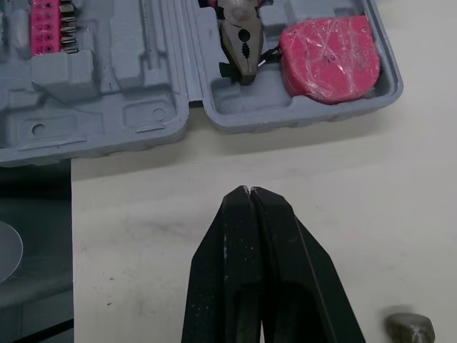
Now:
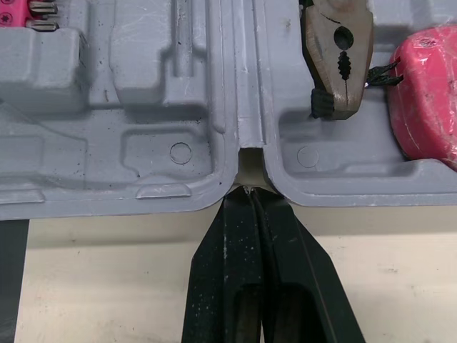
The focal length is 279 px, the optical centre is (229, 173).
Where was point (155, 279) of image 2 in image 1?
[261, 166]
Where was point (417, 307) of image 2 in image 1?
[411, 172]
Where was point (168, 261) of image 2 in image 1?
[267, 156]
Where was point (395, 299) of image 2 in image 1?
[399, 168]
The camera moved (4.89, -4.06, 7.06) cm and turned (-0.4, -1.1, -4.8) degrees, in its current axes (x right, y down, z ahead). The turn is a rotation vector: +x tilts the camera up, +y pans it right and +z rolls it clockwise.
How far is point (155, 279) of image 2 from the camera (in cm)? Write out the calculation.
Match in image 1: (261, 166)
Lens distortion: small
With the camera's turn undone = (261, 166) rotated by (0.4, 1.1, 4.8) degrees = (267, 167)
Disparity in x = 267 - 155 = 112 px
Pixels from centre = 267 - 229 = 38 px
Depth = (focal length * move right - pixels from centre * move ahead) / disparity = (279 * 4.89 - 38 * 7.06) / 112 = (1364.31 - 268.28) / 112 = 1096.03 / 112 = 9.8 cm
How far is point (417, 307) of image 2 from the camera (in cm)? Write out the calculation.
Match in image 1: (411, 172)
Lens distortion: small
With the camera's turn undone = (411, 172) rotated by (0.4, 1.1, 4.8) degrees = (418, 186)
Disparity in y = 186 - 307 = -121 px
Pixels from centre = 186 - 173 = 13 px
Depth = (focal length * move down - pixels from centre * move ahead) / disparity = (279 * (-4.06) - 13 * 7.06) / (-121) = (-1132.74 - 91.78) / (-121) = -1224.52 / (-121) = 10.1 cm
